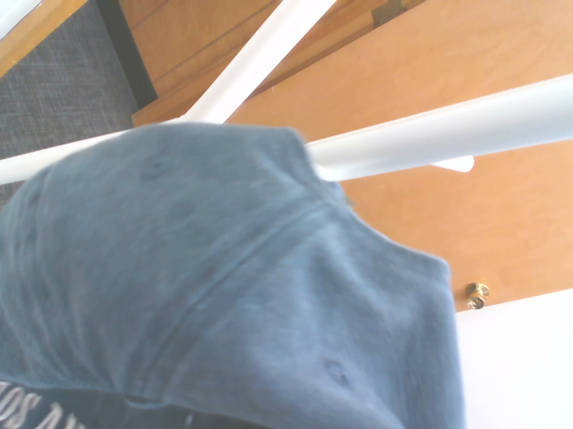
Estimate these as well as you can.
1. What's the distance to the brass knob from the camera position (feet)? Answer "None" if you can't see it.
4.1 feet
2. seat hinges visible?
no
